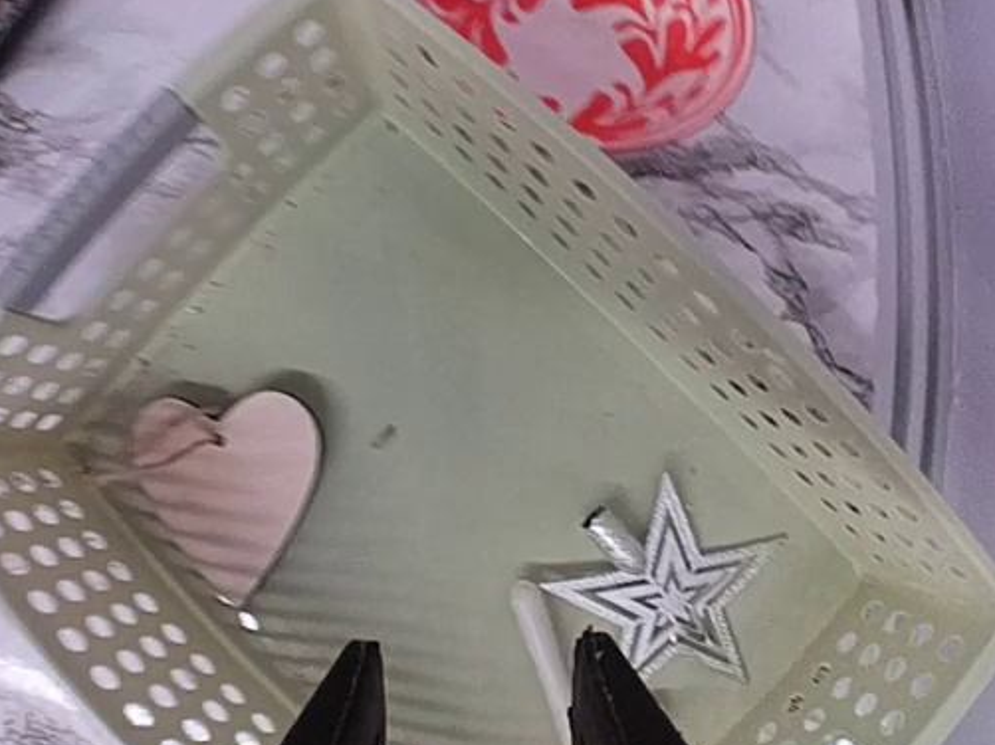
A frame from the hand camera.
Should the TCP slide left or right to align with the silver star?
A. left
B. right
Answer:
B
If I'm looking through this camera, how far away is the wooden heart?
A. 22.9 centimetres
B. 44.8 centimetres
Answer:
A
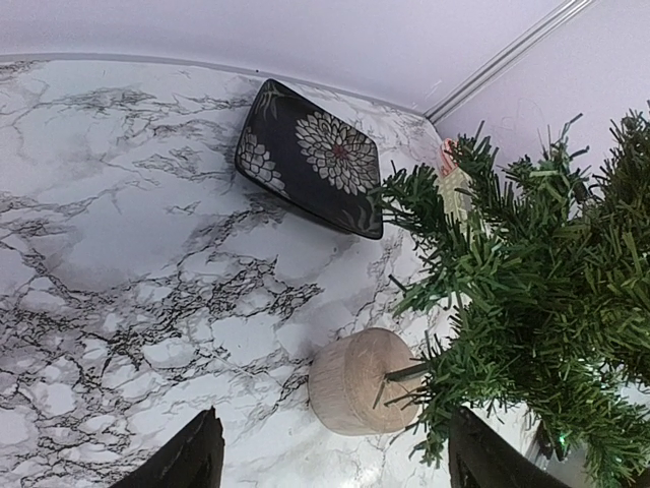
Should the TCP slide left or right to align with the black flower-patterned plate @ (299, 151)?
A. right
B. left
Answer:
B
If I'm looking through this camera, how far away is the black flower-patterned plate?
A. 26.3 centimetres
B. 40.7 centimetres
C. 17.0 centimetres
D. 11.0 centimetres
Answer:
B
